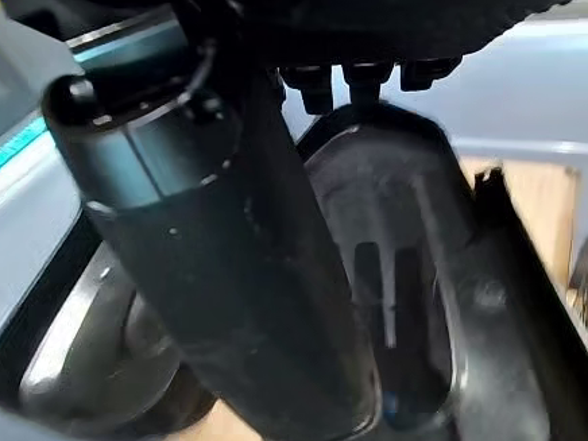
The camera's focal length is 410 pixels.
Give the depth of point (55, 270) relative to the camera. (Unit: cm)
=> 29.1 cm
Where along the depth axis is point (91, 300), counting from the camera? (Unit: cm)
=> 29.6 cm
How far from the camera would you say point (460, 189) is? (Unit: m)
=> 0.216 m
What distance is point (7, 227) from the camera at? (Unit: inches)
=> 10.8 in
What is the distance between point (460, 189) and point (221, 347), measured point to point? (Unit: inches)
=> 7.2 in
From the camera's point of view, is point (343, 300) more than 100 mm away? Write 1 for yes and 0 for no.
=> 0
